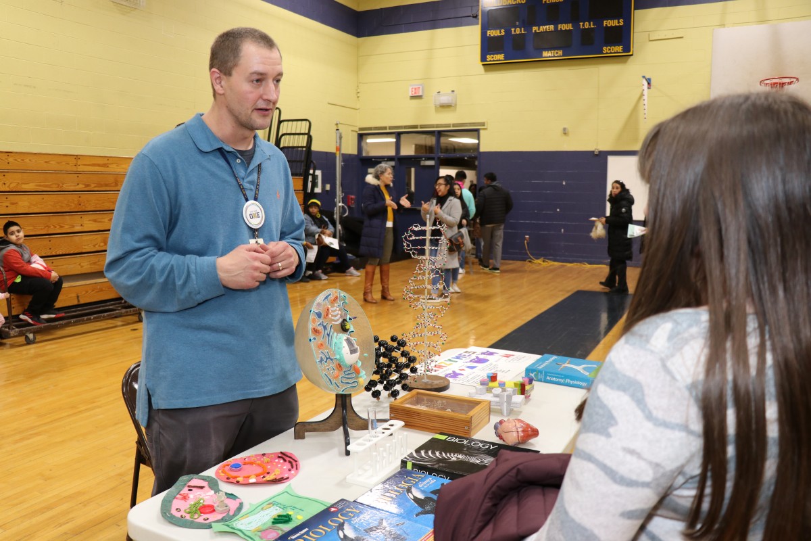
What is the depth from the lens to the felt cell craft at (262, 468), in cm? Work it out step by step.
Edges: (215, 471), (300, 467)
True size parallel to the image plane ≈ 20.2 cm
Size in pixels = √((300 − 215)² + (471 − 467)²) = 85 px
Focal length ≈ 620 px
Distance = focal length × true size / size in pixels = 620 × 20.2 / 85 = 147.3 cm
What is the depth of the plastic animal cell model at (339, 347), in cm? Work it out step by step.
Edges: (334, 288), (335, 394)
True size parallel to the image plane ≈ 28.5 cm
Size in pixels = √((335 − 334)² + (394 − 288)²) = 106 px
Distance = focal length × true size / size in pixels = 620 × 28.5 / 106 = 166.7 cm
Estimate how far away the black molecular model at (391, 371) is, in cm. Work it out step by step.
Edges: (394, 334), (394, 399)
True size parallel to the image plane ≈ 21.2 cm
Size in pixels = 399 − 334 = 65 px
Distance = focal length × true size / size in pixels = 620 × 21.2 / 65 = 202.2 cm
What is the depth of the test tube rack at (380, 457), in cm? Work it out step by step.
Edges: (345, 478), (407, 441)
True size parallel to the image plane ≈ 17.5 cm
Size in pixels = √((407 − 345)² + (478 − 441)²) = 72 px
Distance = focal length × true size / size in pixels = 620 × 17.5 / 72 = 150.7 cm
